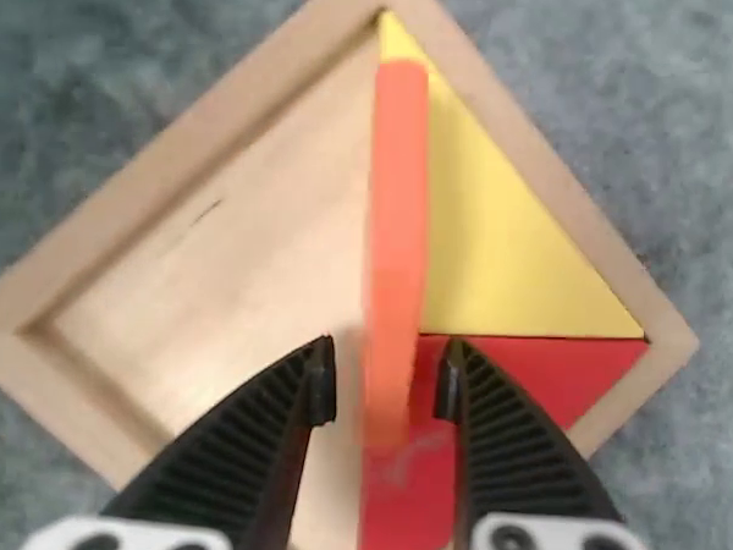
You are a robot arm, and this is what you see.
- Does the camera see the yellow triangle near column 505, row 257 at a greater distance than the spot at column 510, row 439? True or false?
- true
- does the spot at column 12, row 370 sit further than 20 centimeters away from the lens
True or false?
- false
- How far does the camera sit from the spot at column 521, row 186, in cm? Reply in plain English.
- The distance from the camera to the spot at column 521, row 186 is 13.0 centimeters.
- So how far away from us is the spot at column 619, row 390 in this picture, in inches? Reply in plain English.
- From the viewpoint of this photo, the spot at column 619, row 390 is 5.4 inches away.
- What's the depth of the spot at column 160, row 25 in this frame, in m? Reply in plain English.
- The spot at column 160, row 25 sits 0.119 meters from the camera.
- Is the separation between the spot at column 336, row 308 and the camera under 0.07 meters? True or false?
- false
